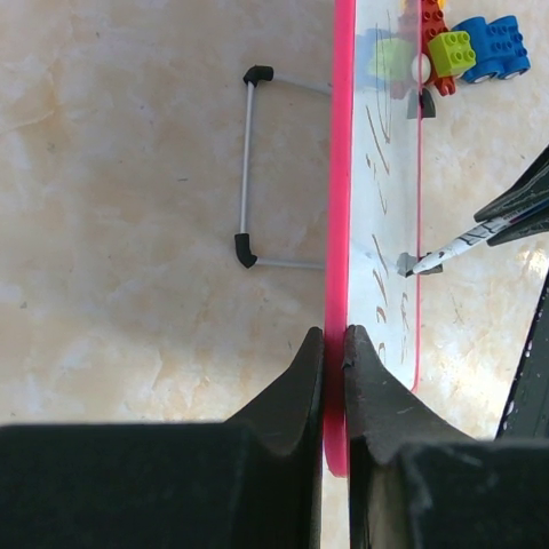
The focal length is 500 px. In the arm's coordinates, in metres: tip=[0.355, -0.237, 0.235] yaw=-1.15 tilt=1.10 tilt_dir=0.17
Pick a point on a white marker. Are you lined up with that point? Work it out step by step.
White marker: at (476, 237)
Where the gripper would land if it went straight down: (195, 350)
Offset right in the image ≈ 0.143 m
Offset up in the image ≈ 0.070 m
Image right, in the arm's axes = (cos(yaw), sin(yaw)) = (cos(-1.15), sin(-1.15)) = (0.408, -0.913)
Image up, in the arm's axes = (-sin(yaw), cos(yaw)) = (0.913, 0.408)
Move = offset right * image right + offset up * image up = 0.143 * (0.408, -0.913) + 0.070 * (0.913, 0.408) = (0.122, -0.102) m
Goal = tip + move = (0.355, -0.237) + (0.122, -0.102) = (0.477, -0.339) m
Length of the move = sqrt(0.122^2 + (-0.102)^2) = 0.159 m
Lined up (within 0.02 m)? 0.159 >= 0.02, so no
